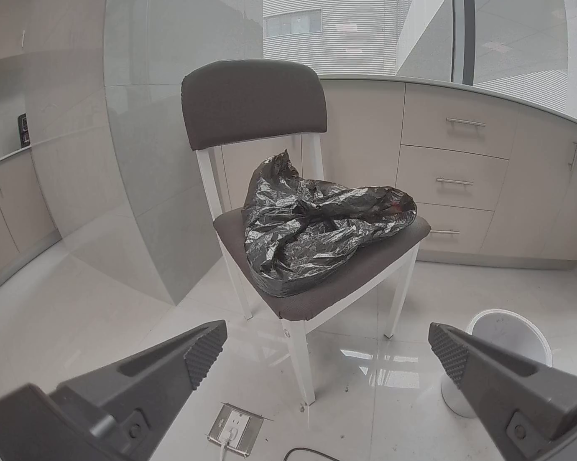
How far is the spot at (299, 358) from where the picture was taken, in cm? 35.4 cm
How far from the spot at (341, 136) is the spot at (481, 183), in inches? 23.0 in
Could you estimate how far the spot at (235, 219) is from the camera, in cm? 50.5 cm
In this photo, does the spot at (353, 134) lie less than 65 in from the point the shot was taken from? yep
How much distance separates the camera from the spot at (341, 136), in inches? 29.3 in
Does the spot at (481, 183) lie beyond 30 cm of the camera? yep
